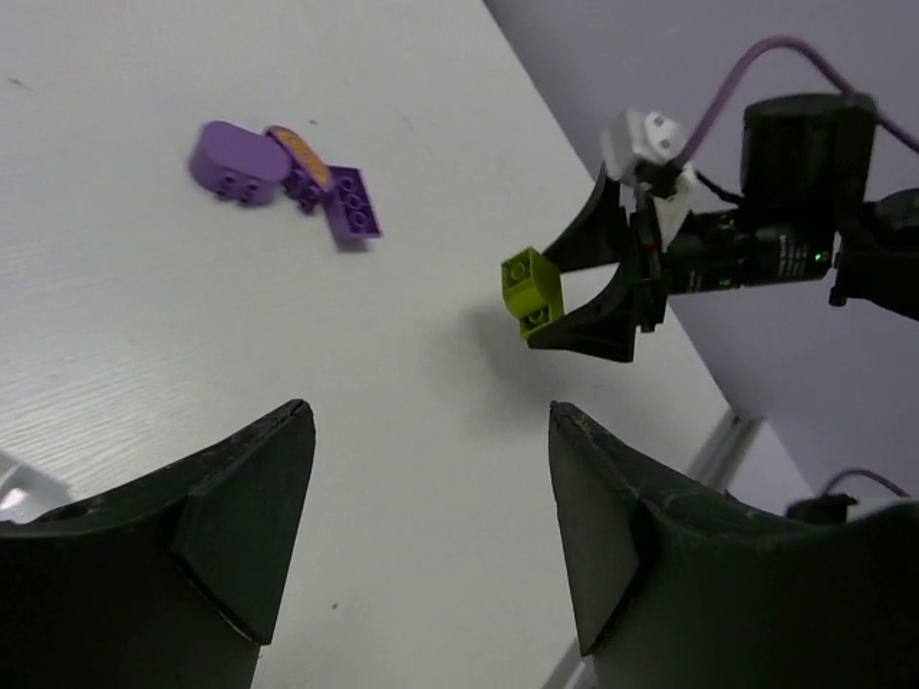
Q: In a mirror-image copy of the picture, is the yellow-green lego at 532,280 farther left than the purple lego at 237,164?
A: yes
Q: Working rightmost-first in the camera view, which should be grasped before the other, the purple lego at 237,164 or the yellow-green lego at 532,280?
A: the yellow-green lego
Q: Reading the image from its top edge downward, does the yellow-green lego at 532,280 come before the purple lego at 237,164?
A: no
